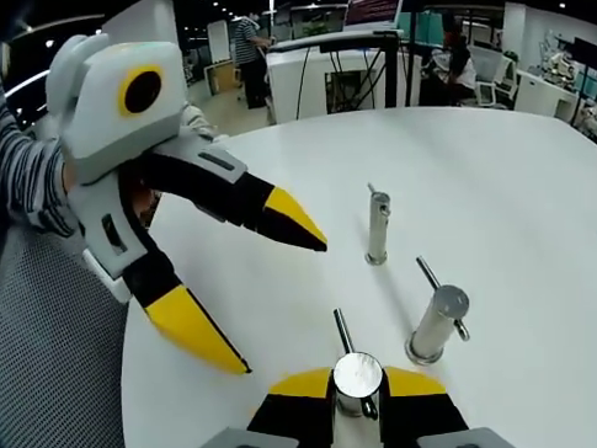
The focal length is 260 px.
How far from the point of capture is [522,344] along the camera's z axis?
4.78 inches

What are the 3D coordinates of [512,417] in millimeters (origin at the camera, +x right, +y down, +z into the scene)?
(131, 121, 86)

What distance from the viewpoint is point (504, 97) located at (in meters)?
2.25

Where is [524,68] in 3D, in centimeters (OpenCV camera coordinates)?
(389.1, -314.8, 276.5)

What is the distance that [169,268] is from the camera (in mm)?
104

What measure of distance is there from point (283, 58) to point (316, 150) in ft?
6.22

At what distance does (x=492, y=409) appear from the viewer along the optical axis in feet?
0.32

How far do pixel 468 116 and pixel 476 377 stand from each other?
1.833ft

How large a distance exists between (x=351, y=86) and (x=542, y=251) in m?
2.47

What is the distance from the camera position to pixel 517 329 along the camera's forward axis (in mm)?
131

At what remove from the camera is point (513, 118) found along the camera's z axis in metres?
0.47

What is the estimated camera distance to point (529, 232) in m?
0.20

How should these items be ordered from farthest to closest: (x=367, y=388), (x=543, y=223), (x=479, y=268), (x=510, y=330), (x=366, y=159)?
1. (x=366, y=159)
2. (x=543, y=223)
3. (x=479, y=268)
4. (x=510, y=330)
5. (x=367, y=388)

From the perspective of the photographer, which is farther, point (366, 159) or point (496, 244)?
point (366, 159)

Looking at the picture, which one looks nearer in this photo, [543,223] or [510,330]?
[510,330]

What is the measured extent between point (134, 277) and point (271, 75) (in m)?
1.90

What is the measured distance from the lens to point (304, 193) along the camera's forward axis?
297 mm

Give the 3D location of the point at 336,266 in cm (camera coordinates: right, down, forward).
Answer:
(3.1, 3.5, 21.1)

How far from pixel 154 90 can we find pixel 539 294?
307 mm

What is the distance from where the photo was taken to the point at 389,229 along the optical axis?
23.2 cm

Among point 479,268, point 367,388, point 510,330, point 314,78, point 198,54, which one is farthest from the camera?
point 198,54

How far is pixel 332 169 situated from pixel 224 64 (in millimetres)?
4971

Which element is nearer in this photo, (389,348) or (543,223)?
(389,348)
